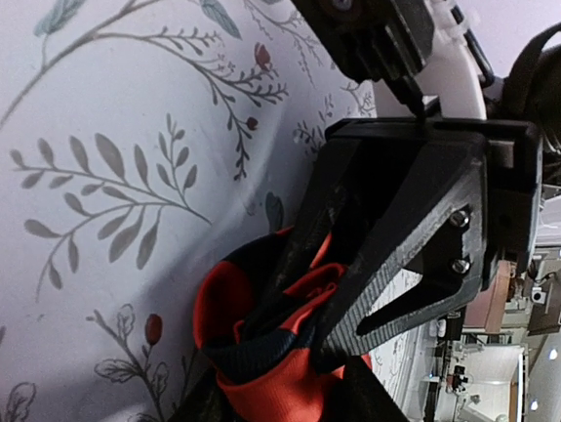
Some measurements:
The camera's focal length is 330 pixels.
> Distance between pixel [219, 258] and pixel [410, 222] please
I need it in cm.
5.8
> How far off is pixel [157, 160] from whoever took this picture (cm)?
8.0
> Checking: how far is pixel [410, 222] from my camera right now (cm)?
9.2
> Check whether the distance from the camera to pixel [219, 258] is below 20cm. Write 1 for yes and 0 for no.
1
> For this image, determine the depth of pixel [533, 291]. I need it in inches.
32.9
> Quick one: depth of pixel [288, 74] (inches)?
5.4
